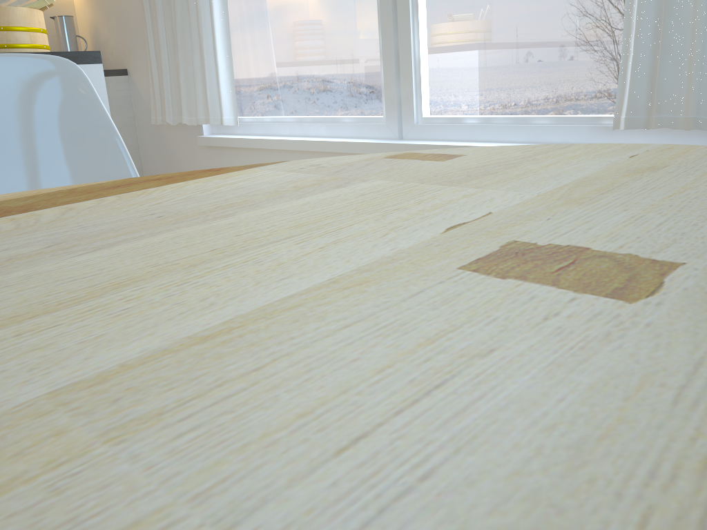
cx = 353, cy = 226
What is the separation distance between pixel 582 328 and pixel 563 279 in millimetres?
56

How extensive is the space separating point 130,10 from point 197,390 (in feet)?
12.9

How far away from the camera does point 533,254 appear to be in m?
0.33

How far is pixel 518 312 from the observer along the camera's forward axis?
26 cm

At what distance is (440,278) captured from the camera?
30cm

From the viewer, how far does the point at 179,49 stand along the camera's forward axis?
319cm

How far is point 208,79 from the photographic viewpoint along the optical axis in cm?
311

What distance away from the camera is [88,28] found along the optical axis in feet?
13.4

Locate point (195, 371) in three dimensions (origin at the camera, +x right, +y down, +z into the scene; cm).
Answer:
(-6, 5, 22)

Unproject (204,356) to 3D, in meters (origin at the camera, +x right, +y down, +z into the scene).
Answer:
(-0.06, 0.05, 0.23)

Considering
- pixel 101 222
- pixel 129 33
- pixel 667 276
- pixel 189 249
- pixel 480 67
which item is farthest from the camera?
pixel 129 33

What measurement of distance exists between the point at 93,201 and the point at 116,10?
145 inches

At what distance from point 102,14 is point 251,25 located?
1395mm

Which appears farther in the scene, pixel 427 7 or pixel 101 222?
pixel 427 7

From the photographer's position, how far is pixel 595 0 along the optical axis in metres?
1.96

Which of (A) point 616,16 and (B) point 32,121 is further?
(A) point 616,16

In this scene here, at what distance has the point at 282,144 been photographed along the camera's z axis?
2931mm

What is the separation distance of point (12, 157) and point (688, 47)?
5.35 ft

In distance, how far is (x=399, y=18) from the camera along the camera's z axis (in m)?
2.44

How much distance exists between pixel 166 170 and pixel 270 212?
3.52 meters

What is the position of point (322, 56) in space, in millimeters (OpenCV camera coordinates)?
(-145, -783, 2820)

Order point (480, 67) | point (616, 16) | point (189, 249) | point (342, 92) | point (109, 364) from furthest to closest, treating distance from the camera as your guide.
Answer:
point (342, 92), point (480, 67), point (616, 16), point (189, 249), point (109, 364)

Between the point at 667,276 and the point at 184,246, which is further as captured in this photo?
the point at 184,246
